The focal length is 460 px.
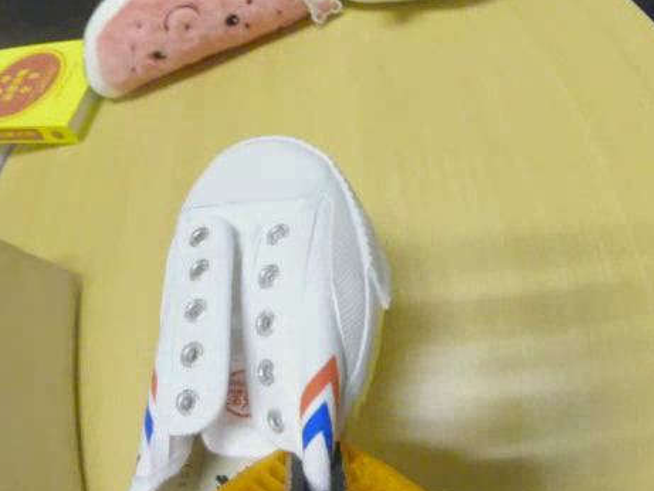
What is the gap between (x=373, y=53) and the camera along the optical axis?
1.370 feet

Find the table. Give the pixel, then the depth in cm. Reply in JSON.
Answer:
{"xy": [588, 193], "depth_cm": 28.5}

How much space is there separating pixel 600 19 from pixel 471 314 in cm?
39.6

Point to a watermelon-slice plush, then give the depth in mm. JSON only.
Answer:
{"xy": [204, 9], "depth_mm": 401}

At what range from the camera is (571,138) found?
0.312 m

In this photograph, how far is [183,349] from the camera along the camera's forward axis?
143 millimetres

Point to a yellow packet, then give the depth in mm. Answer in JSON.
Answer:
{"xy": [17, 94], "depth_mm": 483}

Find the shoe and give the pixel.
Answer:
[268,293]

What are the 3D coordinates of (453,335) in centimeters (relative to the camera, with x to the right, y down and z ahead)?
(7.8, 6.4, 27.1)

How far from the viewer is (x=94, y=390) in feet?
1.061

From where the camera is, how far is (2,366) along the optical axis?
0.270 m

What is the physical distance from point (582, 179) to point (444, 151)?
0.358 feet

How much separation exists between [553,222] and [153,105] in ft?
1.436

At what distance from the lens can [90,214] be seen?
42.3cm

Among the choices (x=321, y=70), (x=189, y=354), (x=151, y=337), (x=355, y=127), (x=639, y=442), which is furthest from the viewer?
(x=321, y=70)

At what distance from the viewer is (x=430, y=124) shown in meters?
0.356

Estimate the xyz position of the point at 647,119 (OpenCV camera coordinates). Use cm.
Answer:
(26.7, -12.1, 29.9)

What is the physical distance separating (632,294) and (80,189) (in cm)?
52.1

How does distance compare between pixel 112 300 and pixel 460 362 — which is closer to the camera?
pixel 460 362

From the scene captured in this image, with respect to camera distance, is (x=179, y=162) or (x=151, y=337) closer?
(x=151, y=337)

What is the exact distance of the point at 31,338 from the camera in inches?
12.23
